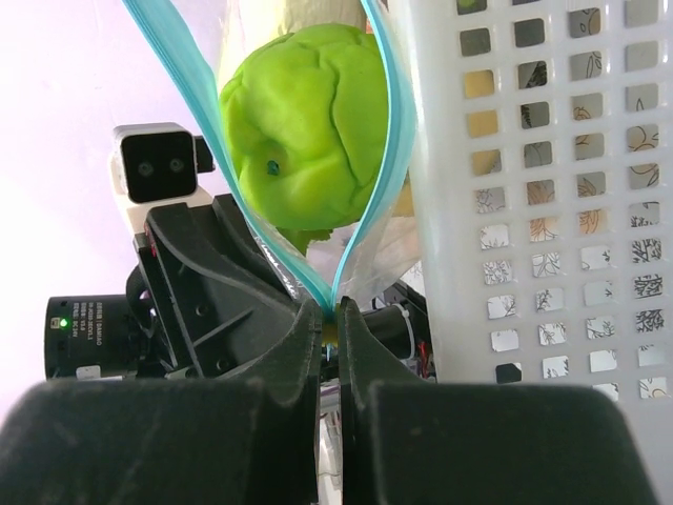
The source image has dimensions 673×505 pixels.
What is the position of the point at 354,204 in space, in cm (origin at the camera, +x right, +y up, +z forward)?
(0.6, 1.7, 13.5)

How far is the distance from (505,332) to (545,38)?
8.1 cm

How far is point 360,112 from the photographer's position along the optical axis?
123 mm

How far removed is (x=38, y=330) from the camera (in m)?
0.68

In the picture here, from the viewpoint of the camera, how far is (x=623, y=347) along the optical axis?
0.12m

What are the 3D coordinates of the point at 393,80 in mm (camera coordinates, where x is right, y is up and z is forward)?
(16, 49, 113)

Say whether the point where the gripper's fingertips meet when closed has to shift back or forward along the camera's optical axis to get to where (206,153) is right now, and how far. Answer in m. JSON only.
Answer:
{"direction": "forward", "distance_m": 0.110}

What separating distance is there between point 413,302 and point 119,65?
0.56 metres

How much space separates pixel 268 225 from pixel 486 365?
8.3cm

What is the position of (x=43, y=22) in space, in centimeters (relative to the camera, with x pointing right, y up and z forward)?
(-42.0, 33.6, 58.6)

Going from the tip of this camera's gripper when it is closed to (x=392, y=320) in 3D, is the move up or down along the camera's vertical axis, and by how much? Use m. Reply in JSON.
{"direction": "down", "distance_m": 0.049}

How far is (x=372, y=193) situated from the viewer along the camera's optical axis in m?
0.13

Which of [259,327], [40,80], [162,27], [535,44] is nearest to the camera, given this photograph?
[535,44]

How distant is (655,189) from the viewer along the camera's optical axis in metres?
0.11

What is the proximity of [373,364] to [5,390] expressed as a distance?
0.86 m

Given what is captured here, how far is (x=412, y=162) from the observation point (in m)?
0.12

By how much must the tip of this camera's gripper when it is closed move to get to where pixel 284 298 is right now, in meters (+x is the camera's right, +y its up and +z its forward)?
(-0.020, 0.003, 0.017)

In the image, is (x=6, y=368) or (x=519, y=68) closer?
(x=519, y=68)

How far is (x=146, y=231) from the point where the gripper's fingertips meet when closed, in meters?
0.14

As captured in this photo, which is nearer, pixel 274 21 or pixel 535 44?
pixel 535 44

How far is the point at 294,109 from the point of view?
121 millimetres

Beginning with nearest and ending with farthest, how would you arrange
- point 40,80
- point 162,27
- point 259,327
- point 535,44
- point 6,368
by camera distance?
point 535,44
point 162,27
point 259,327
point 40,80
point 6,368

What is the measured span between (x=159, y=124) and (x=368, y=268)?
0.17 metres

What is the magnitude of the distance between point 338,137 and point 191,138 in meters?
0.15

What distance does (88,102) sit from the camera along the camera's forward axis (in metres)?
0.62

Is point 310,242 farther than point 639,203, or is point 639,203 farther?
point 310,242

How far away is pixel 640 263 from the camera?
0.377 ft
